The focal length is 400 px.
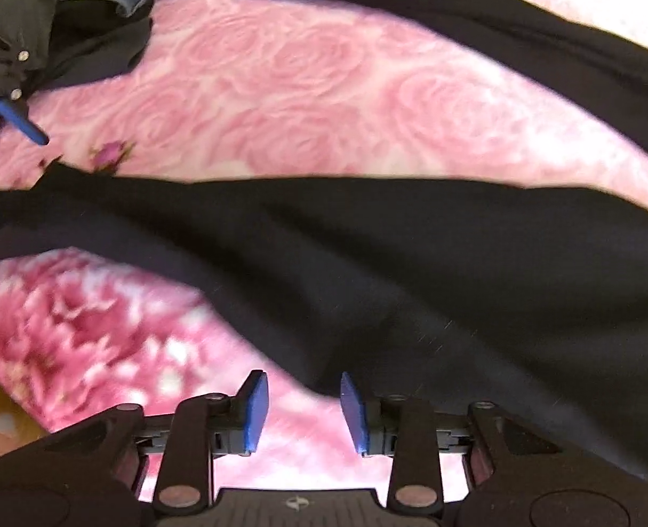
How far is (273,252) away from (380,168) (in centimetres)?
10.0

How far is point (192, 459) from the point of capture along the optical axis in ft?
0.212

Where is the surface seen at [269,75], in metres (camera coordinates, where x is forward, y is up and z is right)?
(0.328, 0.170, -0.047)

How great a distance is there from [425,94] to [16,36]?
40.8 cm

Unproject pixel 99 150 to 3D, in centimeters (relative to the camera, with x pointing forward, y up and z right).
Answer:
(29.8, 10.2, -19.2)

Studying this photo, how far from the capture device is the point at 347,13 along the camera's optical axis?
1.229 feet

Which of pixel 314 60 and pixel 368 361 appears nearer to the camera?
pixel 368 361

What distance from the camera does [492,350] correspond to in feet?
0.646

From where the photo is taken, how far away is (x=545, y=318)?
8.32 inches

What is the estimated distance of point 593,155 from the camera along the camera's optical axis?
26.7 centimetres

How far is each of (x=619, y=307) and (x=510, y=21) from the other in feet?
1.047

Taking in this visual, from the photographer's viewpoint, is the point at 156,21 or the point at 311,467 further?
the point at 156,21

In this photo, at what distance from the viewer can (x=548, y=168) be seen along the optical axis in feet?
0.857

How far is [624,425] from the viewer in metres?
0.174

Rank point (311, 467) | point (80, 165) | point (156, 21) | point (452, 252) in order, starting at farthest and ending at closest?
point (156, 21)
point (80, 165)
point (452, 252)
point (311, 467)

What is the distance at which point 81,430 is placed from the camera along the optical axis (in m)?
0.067

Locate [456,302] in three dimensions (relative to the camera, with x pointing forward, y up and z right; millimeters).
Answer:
(219, -21, 76)

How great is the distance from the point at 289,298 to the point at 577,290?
17.9cm

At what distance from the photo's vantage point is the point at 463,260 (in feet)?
0.750

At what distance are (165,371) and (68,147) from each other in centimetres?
24.5

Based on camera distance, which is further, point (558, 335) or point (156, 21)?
point (156, 21)

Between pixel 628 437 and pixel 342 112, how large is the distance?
30.2 cm

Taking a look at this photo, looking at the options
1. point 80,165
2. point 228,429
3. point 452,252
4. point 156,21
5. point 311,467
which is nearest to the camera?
point 228,429
